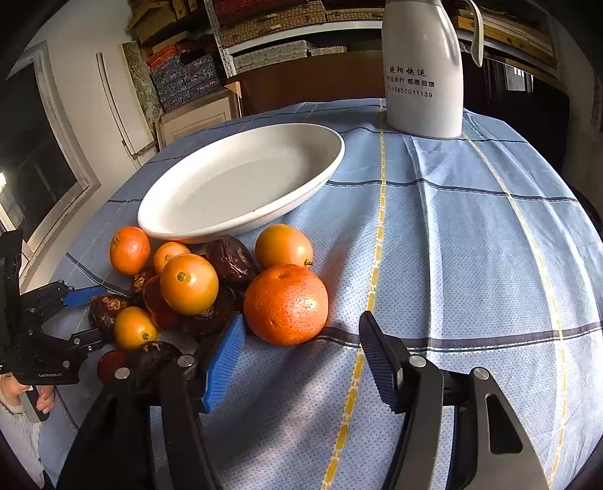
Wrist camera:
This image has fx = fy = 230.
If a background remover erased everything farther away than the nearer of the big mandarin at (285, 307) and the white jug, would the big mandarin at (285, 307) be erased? no
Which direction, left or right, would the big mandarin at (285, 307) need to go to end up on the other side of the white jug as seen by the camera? right
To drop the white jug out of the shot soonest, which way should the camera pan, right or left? left
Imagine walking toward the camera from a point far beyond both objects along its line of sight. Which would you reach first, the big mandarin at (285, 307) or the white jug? the white jug
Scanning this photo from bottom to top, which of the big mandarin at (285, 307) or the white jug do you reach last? the white jug
